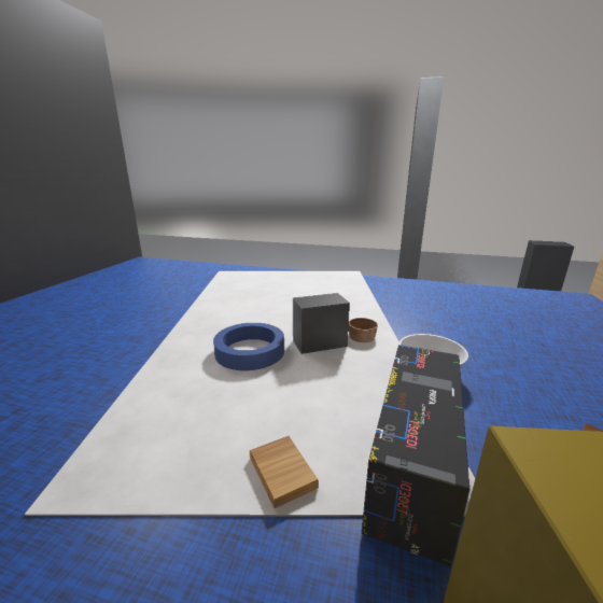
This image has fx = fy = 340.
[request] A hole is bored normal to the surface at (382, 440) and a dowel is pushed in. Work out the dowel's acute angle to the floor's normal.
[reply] 0°.
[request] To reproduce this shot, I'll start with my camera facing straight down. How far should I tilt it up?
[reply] 69°.
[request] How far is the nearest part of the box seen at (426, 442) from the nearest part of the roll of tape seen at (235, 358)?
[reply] 0.162m.
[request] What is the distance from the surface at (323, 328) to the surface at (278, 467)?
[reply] 0.229m.
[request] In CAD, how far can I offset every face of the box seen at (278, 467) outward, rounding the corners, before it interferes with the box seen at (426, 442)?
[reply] 0.042m.
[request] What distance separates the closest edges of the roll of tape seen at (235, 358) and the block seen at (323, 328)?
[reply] 0.019m.
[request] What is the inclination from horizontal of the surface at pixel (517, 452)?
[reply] 0°.
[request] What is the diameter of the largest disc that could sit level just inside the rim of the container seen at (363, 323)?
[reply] 0.044m.
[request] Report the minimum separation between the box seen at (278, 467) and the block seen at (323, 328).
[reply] 0.172m.
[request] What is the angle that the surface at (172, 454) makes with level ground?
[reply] 0°.
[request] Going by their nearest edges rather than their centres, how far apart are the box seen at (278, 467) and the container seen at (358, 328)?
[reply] 0.231m.
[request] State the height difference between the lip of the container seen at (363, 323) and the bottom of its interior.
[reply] 0.020m.
